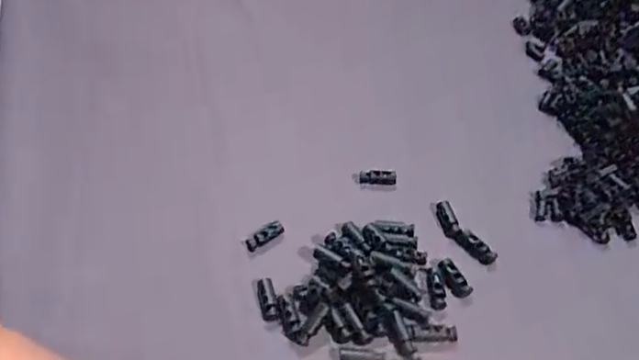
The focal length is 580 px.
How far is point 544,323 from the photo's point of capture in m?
0.63

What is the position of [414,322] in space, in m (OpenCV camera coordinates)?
(0.054, 0.081, 0.330)

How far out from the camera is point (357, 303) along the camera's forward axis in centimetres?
32.7

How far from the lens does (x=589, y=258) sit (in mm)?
620

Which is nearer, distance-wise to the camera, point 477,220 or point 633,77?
point 633,77

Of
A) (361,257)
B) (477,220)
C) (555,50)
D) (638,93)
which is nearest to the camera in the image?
(361,257)

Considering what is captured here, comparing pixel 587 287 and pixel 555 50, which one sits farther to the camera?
pixel 587 287

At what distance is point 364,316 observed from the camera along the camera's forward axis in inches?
12.66

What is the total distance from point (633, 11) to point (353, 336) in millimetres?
367

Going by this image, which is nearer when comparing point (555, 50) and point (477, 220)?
point (555, 50)

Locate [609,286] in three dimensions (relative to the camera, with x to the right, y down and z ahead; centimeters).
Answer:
(31.3, 11.6, 62.9)

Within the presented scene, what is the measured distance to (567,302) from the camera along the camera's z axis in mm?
629

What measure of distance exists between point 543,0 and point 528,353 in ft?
1.20

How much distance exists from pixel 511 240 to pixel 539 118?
0.15 meters

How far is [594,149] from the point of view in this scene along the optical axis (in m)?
0.41

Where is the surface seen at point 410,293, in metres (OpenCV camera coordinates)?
(0.052, 0.064, 0.329)

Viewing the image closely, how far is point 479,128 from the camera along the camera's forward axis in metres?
0.52

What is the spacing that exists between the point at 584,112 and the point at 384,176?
16.5 centimetres

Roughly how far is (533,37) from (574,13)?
44mm

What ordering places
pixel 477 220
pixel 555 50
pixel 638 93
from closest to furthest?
pixel 638 93 → pixel 555 50 → pixel 477 220

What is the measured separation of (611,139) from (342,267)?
0.719ft

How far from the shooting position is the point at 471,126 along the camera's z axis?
0.52 meters

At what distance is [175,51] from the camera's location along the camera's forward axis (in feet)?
2.52
